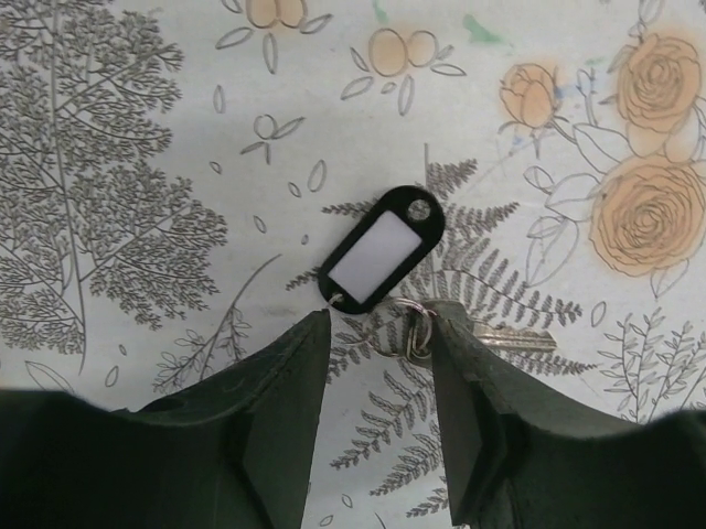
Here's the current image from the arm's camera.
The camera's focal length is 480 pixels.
Q1. Where along the depth axis is the surface at 442,197, counting from the camera? A rough figure will do. Write numbers in words.
A1. Fifteen centimetres

Q2. Depth to the surface at 278,200, please. A rough figure will do. Write numbers in words.
A2. Fifteen centimetres

Q3. Give me the depth of the surface at 402,331. A rough figure will do. Write numbers in words.
A3. Sixteen centimetres

Q4. Given the surface at 687,371 and the surface at 331,22, return the one closer to the camera.
A4. The surface at 331,22

